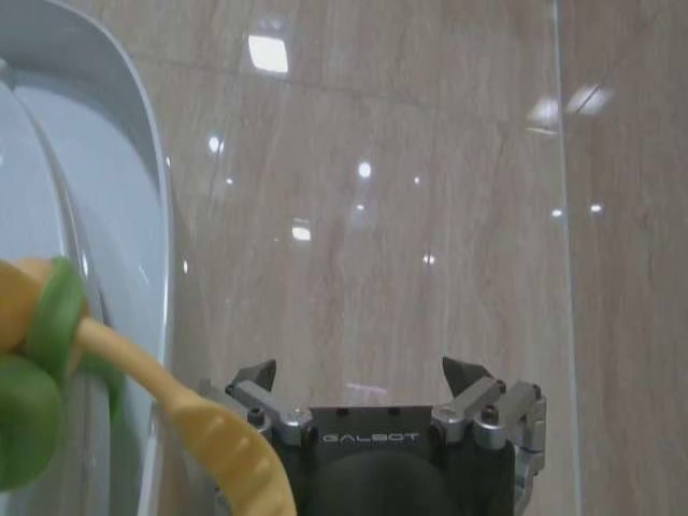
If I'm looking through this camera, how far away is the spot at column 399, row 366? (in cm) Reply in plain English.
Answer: From where the picture was taken, the spot at column 399, row 366 is about 43.0 cm away.
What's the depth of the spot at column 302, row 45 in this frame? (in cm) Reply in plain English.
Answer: The spot at column 302, row 45 lies at roughly 52.8 cm from the camera.
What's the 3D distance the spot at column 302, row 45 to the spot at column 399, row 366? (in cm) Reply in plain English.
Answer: The 3D distance between the spot at column 302, row 45 and the spot at column 399, row 366 comes to 38.3 cm.
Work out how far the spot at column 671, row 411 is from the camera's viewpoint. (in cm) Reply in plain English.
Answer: The depth of the spot at column 671, row 411 is 29.4 cm.
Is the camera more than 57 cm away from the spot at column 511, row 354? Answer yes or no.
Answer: No
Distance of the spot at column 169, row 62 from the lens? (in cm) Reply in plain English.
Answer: The spot at column 169, row 62 is at a depth of 51.5 cm.
